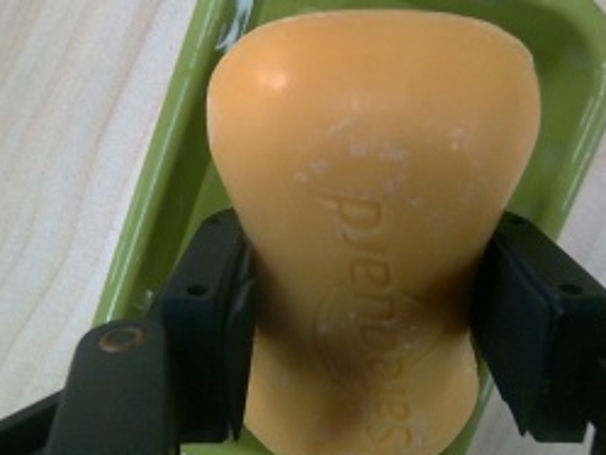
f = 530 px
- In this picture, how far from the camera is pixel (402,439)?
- Somewhere near 9.1 centimeters.
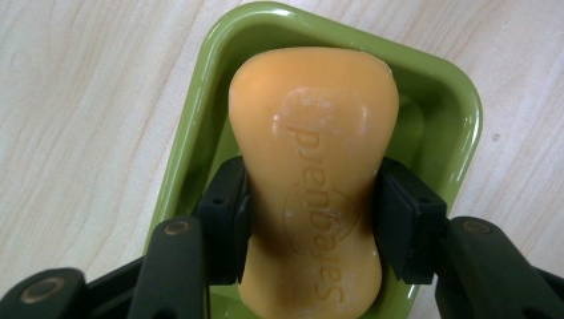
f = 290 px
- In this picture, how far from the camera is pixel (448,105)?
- Somewhere near 9.3 centimeters.
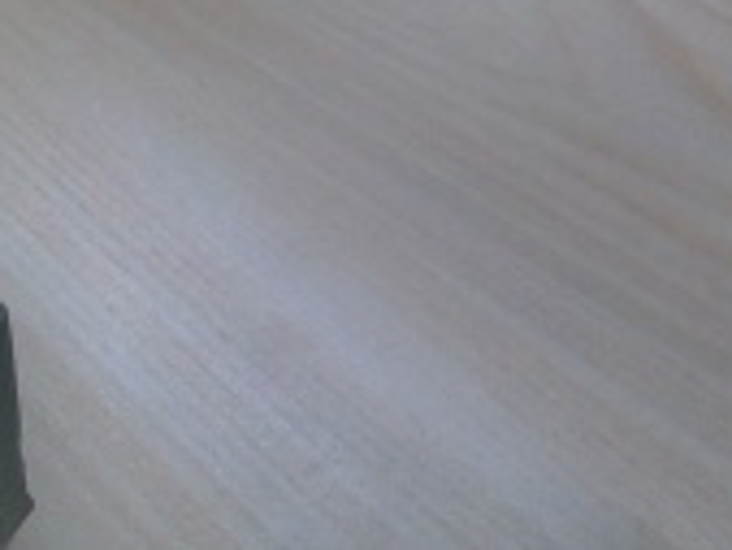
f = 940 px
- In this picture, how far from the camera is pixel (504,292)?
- Somewhere near 15.3 centimeters.
